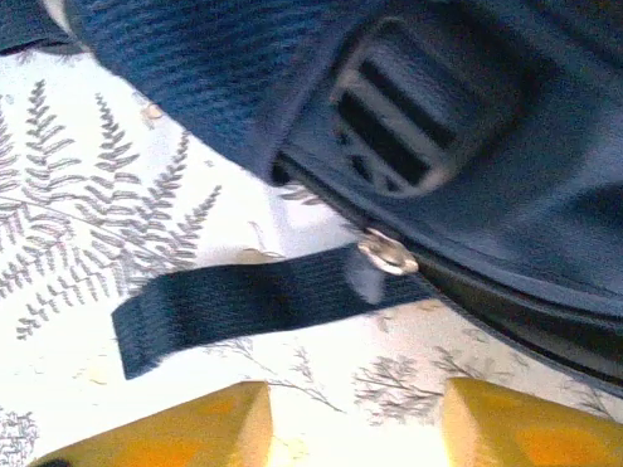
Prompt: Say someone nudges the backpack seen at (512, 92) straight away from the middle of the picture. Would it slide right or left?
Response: right

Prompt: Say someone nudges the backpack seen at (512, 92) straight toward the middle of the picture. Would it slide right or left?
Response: left

